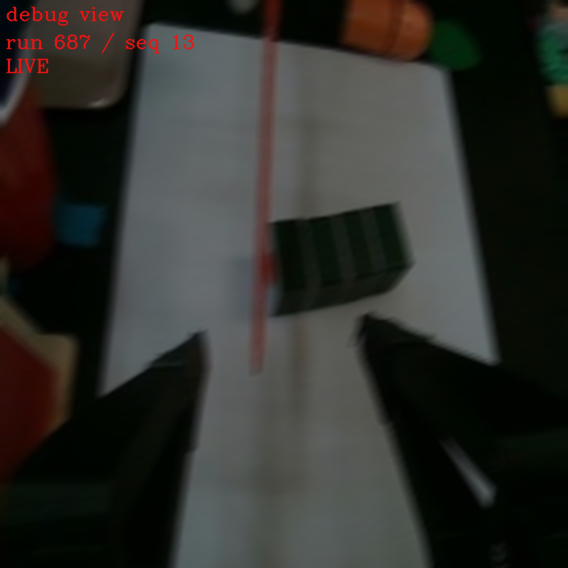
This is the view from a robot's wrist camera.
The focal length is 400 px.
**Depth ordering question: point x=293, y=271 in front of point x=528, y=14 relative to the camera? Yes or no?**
yes

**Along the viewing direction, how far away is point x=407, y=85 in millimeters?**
Roughly 328 millimetres.

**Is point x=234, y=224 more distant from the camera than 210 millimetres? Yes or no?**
yes

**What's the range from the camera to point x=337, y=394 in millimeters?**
Around 254 millimetres.

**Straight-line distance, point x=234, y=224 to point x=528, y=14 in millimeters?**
My estimate is 326 millimetres.

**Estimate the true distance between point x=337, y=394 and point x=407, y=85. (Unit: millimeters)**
202 millimetres or so.

